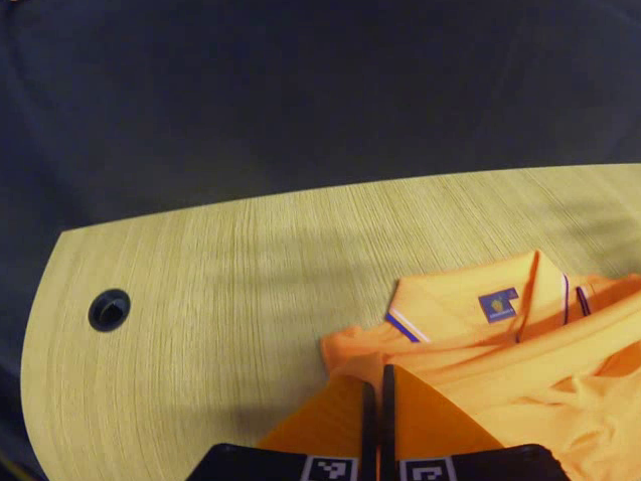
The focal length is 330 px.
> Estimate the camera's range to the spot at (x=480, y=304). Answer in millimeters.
Approx. 257mm.
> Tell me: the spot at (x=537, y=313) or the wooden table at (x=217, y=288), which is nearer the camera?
The spot at (x=537, y=313).
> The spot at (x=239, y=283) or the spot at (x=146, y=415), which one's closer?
The spot at (x=146, y=415).
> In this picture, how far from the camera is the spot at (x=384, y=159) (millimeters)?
Approx. 343mm.
